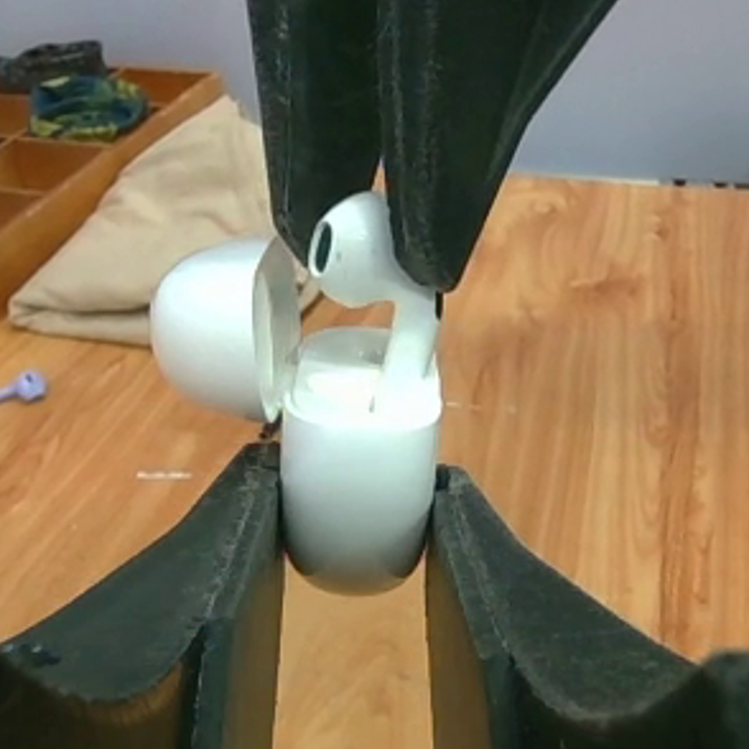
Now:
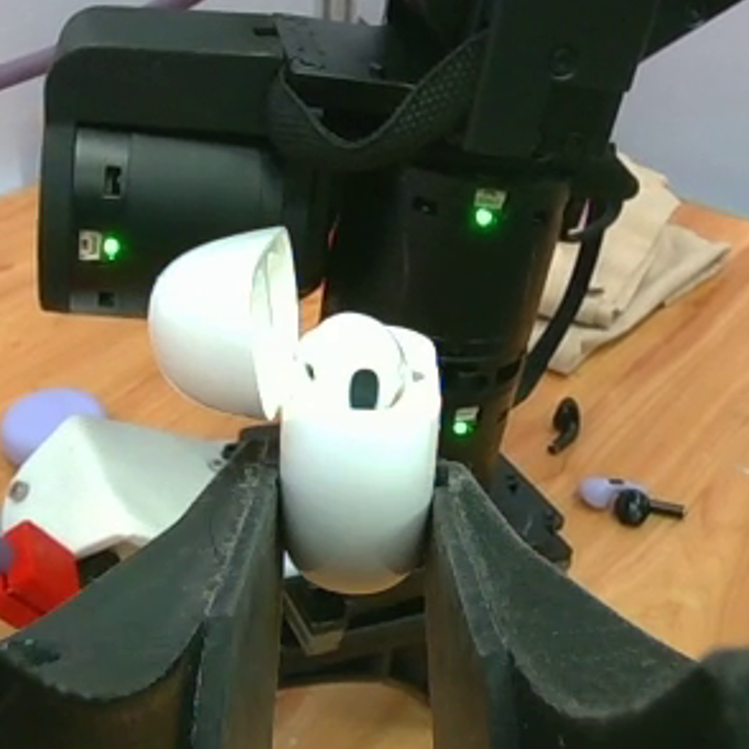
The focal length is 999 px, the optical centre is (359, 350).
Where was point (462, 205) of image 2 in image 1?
moved
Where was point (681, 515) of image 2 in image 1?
hidden
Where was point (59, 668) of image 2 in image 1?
on the gripper
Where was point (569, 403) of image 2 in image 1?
hidden
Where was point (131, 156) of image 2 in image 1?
moved
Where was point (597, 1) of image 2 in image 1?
moved
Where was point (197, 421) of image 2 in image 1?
out of view
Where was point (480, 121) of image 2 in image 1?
moved
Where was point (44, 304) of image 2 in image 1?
moved
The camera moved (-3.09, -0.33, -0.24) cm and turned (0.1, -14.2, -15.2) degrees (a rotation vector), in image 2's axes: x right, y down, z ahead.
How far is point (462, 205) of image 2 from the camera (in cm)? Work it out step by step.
Match in image 1: it moved, so can't triangulate
Depth by eye: about 22.2 cm
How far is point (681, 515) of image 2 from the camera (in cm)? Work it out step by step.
Match in image 1: hidden, so can't triangulate
Depth by eye: about 44.6 cm
